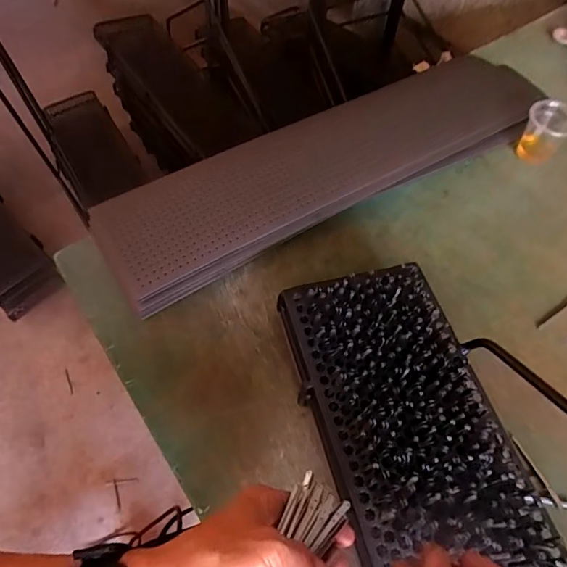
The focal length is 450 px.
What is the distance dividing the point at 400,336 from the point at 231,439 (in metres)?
0.183

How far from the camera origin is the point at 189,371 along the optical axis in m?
0.454

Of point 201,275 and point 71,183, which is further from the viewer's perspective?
point 71,183

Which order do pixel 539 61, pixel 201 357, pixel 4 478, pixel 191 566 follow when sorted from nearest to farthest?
pixel 191 566 < pixel 201 357 < pixel 539 61 < pixel 4 478

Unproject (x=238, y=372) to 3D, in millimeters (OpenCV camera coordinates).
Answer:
(-46, 89, 453)

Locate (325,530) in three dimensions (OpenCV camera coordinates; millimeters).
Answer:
(30, 175, 319)

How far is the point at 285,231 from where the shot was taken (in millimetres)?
518

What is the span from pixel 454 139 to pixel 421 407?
39.7 centimetres

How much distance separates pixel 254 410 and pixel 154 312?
0.150 meters

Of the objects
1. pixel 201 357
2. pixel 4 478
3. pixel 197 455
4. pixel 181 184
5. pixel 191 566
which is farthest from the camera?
pixel 4 478

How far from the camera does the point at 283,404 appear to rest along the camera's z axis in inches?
17.31

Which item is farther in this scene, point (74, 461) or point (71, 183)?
point (71, 183)

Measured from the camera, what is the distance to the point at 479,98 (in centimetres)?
63.5

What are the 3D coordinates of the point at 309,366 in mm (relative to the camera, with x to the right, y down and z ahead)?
(23, 73, 393)

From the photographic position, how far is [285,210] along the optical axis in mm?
525

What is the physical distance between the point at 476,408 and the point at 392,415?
0.068 metres

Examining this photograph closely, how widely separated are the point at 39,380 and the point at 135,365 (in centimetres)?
72.0

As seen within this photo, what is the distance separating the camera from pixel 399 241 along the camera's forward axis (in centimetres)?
55.5

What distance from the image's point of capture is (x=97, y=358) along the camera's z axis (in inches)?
41.62

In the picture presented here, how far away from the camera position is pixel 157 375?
1.470 ft

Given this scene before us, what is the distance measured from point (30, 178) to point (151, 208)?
3.284 feet

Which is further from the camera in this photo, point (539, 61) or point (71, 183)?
point (71, 183)

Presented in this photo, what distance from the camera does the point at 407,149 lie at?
1.896 feet
